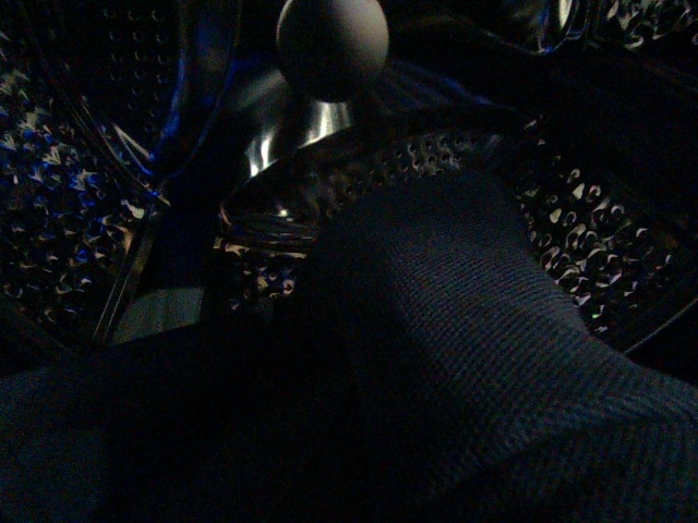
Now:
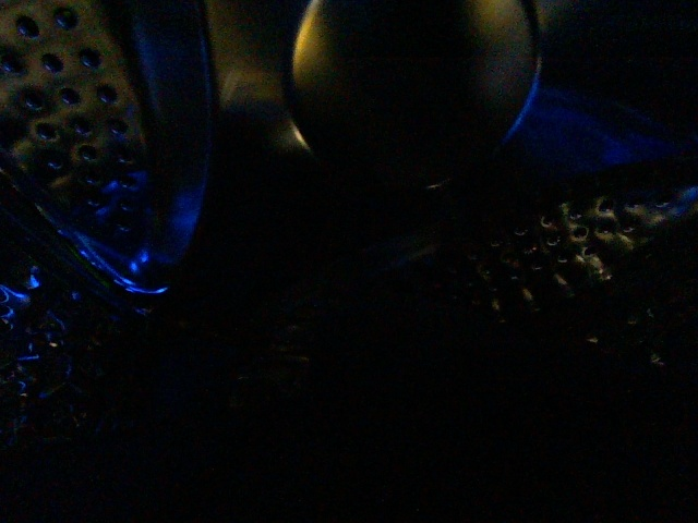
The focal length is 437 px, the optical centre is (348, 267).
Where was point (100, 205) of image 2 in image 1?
[137, 108]
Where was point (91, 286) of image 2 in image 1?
[119, 166]
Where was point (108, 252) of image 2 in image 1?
[135, 143]
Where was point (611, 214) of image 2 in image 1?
[447, 147]
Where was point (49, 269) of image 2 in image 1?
[97, 148]
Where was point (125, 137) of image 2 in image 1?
[164, 64]
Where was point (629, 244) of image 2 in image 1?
[459, 168]
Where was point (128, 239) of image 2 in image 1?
[150, 135]
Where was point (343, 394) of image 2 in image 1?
on the gripper
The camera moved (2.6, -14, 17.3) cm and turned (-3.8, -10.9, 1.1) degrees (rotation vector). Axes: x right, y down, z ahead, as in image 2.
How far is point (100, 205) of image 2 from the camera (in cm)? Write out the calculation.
Match in image 1: (137, 108)
Lens distortion: small
With the camera's turn undone = (137, 108) rotated by (3.8, 10.9, -1.1) degrees = (225, 90)
Disparity in x = 225 − 100 = 125 px
Pixels from centre = 225 − 348 = -123 px
Depth = (focal length × move right − pixels from centre × move ahead) ÷ disparity = (437 × 2.6 − (-123) × 17.3) ÷ 125 = (1136.2 − (-2127.9)) ÷ 125 = 3264.1 ÷ 125 = 26.1 cm
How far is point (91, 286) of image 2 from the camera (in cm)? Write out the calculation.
Match in image 1: (119, 166)
Lens distortion: small
With the camera's turn undone = (119, 166) rotated by (3.8, 10.9, -1.1) degrees = (212, 147)
Disparity in y = 147 − 286 = -139 px
Pixels from centre = 147 − 267 = -120 px
Depth = (focal length × move down − pixels from centre × move ahead) ÷ disparity = (437 × (-14) − (-120) × 17.3) ÷ (-139) = (-6118 − (-2076)) ÷ (-139) = -4042 ÷ (-139) = 29.1 cm
